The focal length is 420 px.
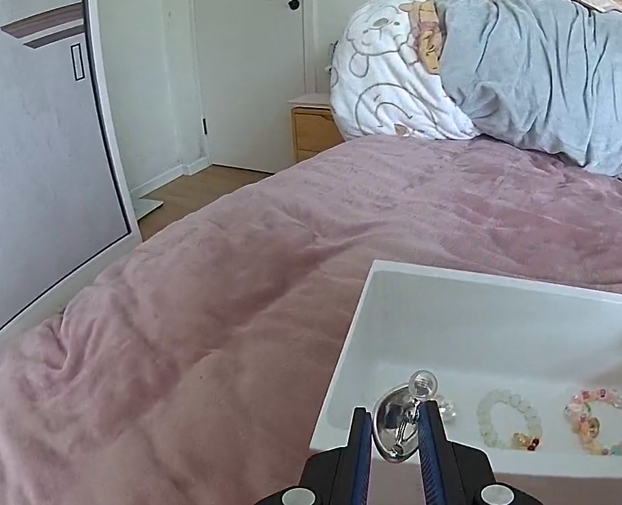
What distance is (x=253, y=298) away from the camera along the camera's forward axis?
0.445 m

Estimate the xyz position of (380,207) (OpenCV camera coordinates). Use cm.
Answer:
(10.2, -6.8, 62.0)

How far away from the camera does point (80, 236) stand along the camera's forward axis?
1.483 m

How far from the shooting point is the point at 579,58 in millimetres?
727

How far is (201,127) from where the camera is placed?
2547 mm

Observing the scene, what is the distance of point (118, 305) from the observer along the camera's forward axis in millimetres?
410

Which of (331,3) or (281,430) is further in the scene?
(331,3)

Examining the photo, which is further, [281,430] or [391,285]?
[391,285]

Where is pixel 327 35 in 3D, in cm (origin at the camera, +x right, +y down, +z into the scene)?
(3.4, -99.8, 174.6)

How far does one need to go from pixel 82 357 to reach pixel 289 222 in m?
0.316

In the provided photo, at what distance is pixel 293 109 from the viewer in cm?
155.7

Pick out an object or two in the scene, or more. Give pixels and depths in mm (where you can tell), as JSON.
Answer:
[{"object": "dusty-pink bed", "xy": [177, 334], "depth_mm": 391}, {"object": "white box", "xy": [565, 488], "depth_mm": 171}, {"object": "pale green bracelet", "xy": [510, 421]}, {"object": "pastel multicoloured bracelet", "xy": [601, 430]}]

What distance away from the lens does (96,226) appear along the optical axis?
1541mm

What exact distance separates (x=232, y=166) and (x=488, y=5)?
1.957 meters

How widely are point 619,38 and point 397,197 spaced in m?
0.689

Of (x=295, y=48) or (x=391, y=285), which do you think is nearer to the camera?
(x=391, y=285)

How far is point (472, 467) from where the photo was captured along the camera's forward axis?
3.16 inches

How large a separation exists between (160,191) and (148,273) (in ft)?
6.930
